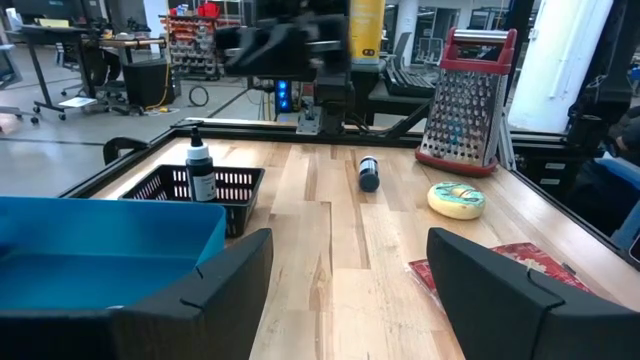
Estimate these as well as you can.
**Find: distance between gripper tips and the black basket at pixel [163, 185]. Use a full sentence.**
From the end effector fingertips to the black basket it is 425 millimeters.

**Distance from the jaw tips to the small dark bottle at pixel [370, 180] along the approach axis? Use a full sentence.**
To be level with the small dark bottle at pixel [370, 180], the gripper must still advance 409 millimeters.

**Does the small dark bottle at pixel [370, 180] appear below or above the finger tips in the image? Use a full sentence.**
In the image, the small dark bottle at pixel [370, 180] is above the finger tips.

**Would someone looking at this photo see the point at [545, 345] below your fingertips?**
Yes.

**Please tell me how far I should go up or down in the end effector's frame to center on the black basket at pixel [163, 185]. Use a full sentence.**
The gripper's vertical error to the black basket at pixel [163, 185], expressed in its own frame, is 105 millimeters down.

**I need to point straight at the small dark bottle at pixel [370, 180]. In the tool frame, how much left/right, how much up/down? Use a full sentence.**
To center the small dark bottle at pixel [370, 180] on the tool axis, the gripper moves 67 millimeters to the right and 123 millimeters down.

